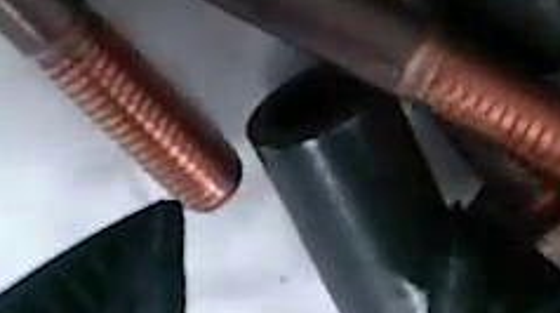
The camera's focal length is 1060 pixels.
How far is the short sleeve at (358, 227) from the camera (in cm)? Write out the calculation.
Real size ≈ 2.0 cm
Edges: (309, 253), (437, 187)
Size in pixels = √((437 - 309)² + (253 - 187)²) = 144 px
Depth = focal length × real size / size in pixels = 1060 × 2.0 / 144 = 14.7 cm
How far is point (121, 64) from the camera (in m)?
0.138
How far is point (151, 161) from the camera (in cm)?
14.4
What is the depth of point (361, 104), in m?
0.139
